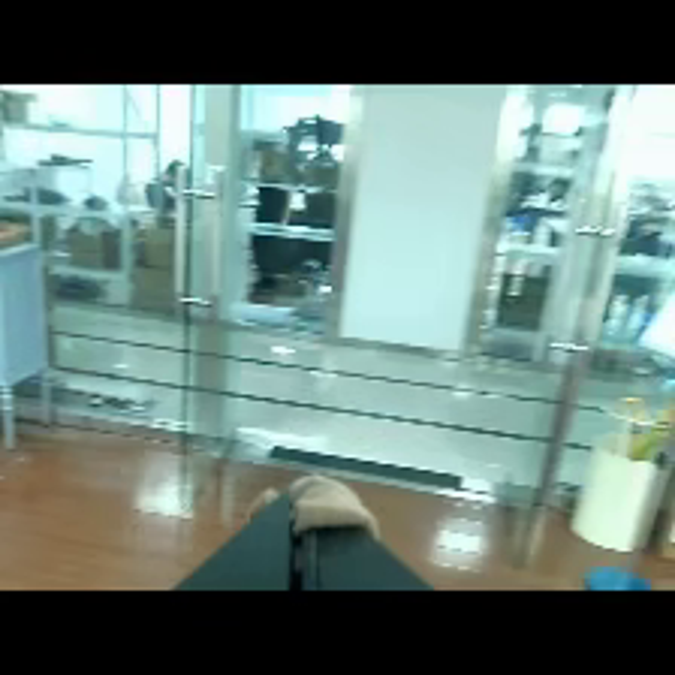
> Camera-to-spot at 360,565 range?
Around 0.142 meters.
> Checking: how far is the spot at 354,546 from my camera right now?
Around 0.153 meters.
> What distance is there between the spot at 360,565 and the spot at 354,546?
Around 0.010 meters.
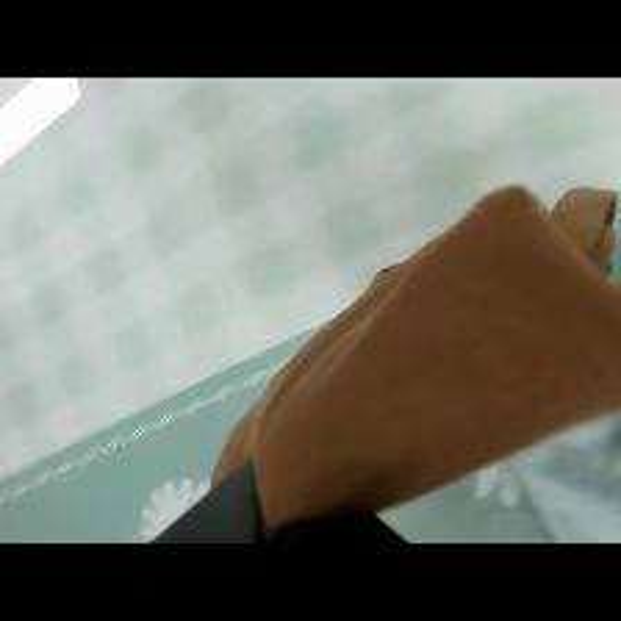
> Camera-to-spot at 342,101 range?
Around 0.519 meters.
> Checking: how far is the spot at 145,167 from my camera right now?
Around 0.604 meters.
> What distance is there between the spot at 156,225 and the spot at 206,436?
Around 0.206 meters.
